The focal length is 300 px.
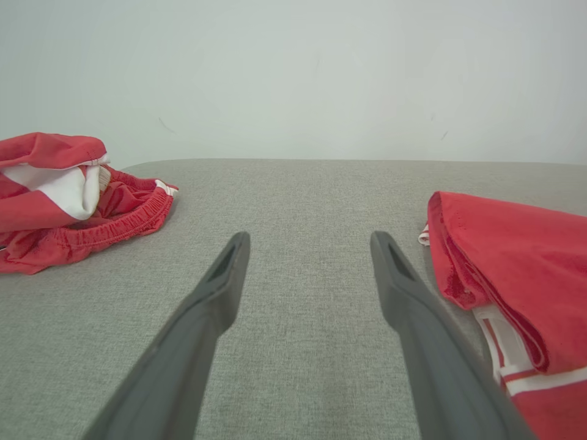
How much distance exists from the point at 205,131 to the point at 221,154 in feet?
0.184

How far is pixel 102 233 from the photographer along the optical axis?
26.9 cm

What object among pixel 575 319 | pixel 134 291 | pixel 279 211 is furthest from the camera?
pixel 279 211

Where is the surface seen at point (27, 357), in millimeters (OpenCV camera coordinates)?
(-186, 96, 199)

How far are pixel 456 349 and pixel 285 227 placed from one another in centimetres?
23.9

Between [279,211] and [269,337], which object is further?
[279,211]

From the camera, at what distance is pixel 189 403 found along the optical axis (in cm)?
6.3

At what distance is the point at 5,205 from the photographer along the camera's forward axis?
235 mm

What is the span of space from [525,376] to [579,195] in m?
0.309

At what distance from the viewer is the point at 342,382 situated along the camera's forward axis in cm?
17.6

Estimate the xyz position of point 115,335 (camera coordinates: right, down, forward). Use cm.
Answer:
(-12.8, 8.3, 21.0)

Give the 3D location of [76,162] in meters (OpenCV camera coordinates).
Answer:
(-0.199, -0.052, 0.274)

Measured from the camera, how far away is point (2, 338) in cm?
21.4

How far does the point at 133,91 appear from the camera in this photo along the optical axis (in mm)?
608

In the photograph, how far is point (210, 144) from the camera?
64.9cm

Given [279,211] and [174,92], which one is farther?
[174,92]

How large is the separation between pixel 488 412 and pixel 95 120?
789mm

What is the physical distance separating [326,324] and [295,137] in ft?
1.615

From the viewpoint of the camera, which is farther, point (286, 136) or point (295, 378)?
point (286, 136)

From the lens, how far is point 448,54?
534mm

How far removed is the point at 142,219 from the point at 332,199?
199mm

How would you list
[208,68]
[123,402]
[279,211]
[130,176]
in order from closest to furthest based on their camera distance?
[123,402]
[279,211]
[130,176]
[208,68]

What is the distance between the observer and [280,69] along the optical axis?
57.1cm
